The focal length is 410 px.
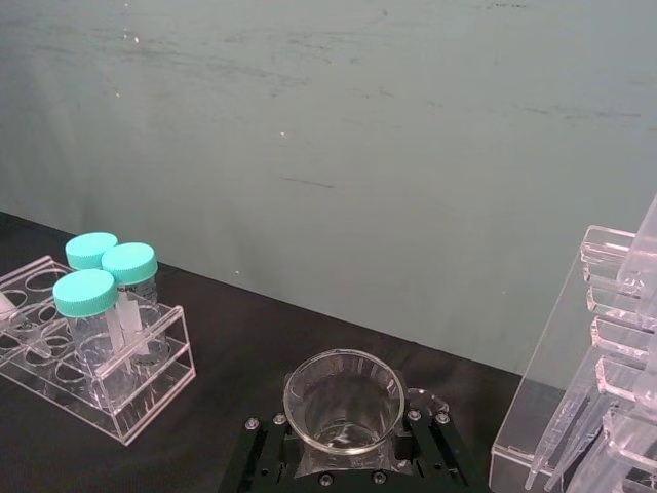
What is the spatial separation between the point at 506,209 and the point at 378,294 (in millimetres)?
315

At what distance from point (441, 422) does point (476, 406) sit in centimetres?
22.1

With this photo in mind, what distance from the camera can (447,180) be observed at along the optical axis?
66.5cm

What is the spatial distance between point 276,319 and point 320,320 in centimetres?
4.4

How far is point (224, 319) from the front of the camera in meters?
0.405

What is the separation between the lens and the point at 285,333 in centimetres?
39.2

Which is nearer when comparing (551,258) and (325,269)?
(551,258)

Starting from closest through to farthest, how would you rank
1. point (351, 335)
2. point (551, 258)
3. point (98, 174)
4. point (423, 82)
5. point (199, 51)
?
point (351, 335)
point (423, 82)
point (551, 258)
point (199, 51)
point (98, 174)

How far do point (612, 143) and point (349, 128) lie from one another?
382 millimetres

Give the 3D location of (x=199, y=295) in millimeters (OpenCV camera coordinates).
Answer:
(-137, 51, 436)

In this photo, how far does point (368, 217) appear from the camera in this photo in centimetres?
76.3

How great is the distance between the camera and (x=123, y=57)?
807 mm

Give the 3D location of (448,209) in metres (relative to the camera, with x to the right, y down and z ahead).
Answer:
(0.207, -0.066, 0.690)

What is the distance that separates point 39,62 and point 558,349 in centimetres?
113.8

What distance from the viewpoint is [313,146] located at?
2.409 ft

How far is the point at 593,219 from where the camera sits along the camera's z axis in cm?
59.9

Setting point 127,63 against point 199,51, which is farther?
point 127,63

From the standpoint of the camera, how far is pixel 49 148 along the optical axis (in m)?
1.045

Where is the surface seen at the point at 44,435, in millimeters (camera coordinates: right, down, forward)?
(-205, 137, 290)

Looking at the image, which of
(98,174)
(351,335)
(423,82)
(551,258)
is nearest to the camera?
(351,335)

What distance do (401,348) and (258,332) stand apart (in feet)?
0.452

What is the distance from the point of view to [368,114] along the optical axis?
0.664 m

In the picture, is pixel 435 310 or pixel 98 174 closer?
pixel 435 310
